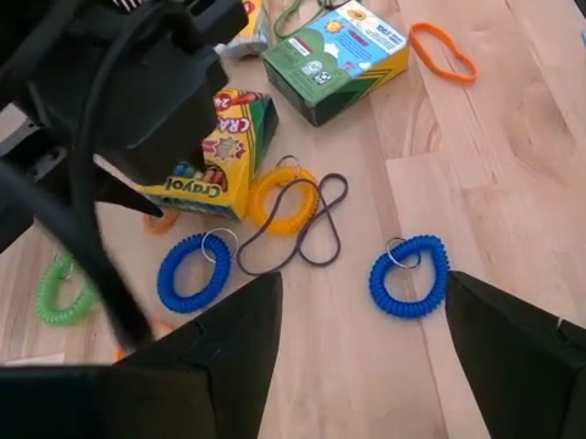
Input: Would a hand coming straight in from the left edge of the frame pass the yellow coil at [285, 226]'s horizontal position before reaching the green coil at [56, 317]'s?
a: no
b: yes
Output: a
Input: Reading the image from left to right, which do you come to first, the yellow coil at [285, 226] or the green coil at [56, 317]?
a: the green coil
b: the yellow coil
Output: a
